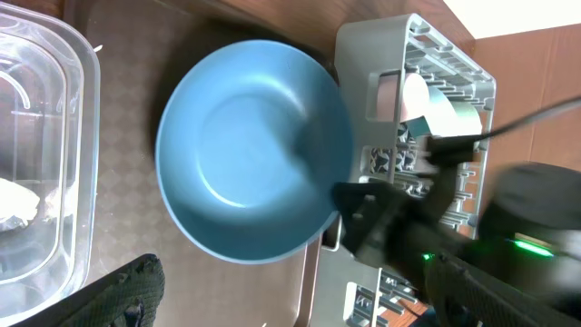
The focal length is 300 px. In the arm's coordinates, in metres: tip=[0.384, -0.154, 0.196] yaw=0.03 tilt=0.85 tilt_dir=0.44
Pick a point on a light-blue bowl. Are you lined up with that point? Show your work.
Light-blue bowl: at (255, 143)
Spot straight below the gripper: (107, 176)
Gap right in the image ≈ 0.131 m
Gap up in the image ≈ 0.020 m
Image right, in the arm's axes = (cos(yaw), sin(yaw)) = (cos(0.03), sin(0.03)) = (1.000, 0.030)
Image up, in the arm's axes = (-sin(yaw), cos(yaw)) = (-0.030, 1.000)
Move = gap right · image right + gap up · image up = 0.131 · (1.000, 0.030) + 0.020 · (-0.030, 1.000) = (0.130, 0.024) m
New position = tip + move = (0.384, -0.154) + (0.130, 0.024) = (0.514, -0.130) m
Distance to move = √(0.130² + 0.024²) = 0.132 m
Lined up (within 0.02 m)? 0.132 ≥ 0.02, so no
